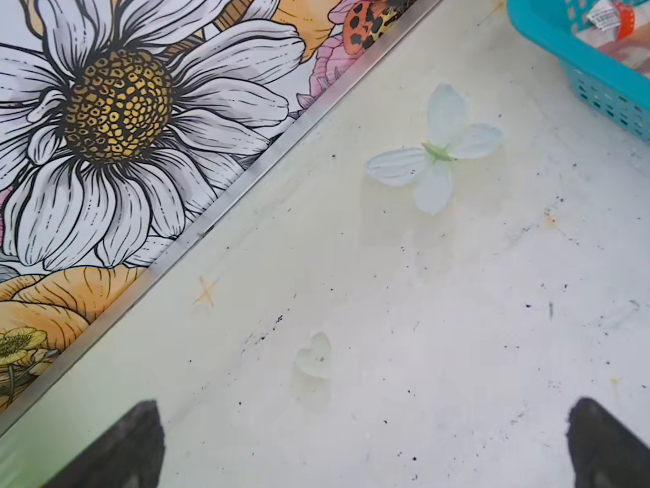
- Is the white fabric flower near x=436, y=151 to be moved right or left in the image to line up with the gripper, which stays still?
- Left
- Assess: does a 100 millimetres forward motion of the gripper leave the fingertips short of the white fabric flower near x=436, y=151? Reply YES or NO.
- YES
